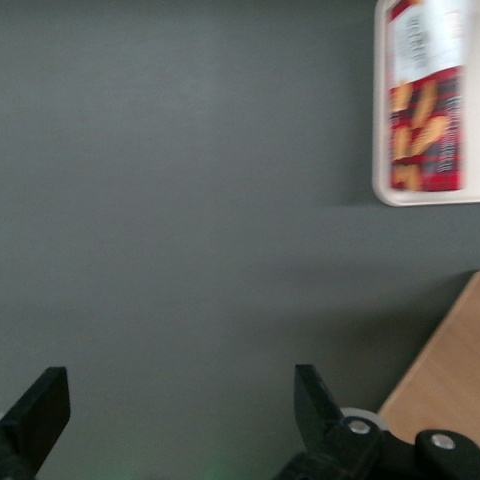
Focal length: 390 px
Query: Tell me how far the end effector's fingertips are from the cookie box at (425,111).
Result: roughly 389 millimeters
